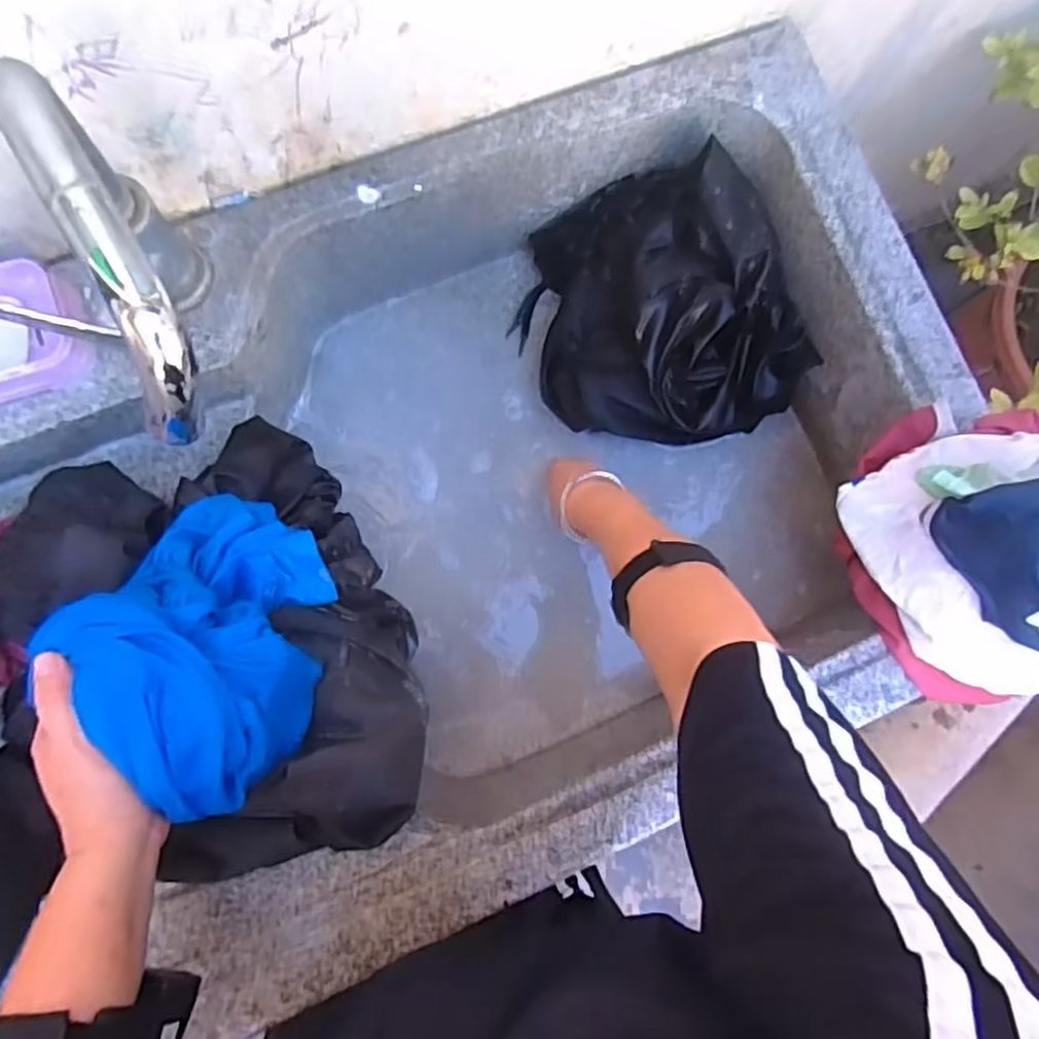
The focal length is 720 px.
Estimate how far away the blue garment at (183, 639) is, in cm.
42.8
